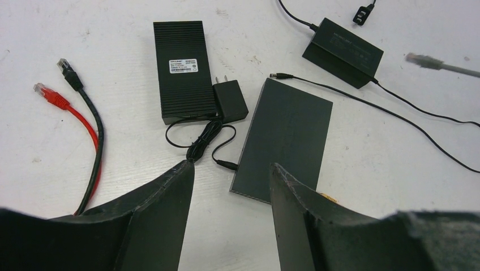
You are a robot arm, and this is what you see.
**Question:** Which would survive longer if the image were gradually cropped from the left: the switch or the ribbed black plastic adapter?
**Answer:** The switch

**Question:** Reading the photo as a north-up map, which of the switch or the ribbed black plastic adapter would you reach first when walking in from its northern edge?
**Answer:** The ribbed black plastic adapter

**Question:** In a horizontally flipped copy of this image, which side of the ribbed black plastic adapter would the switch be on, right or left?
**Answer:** Left

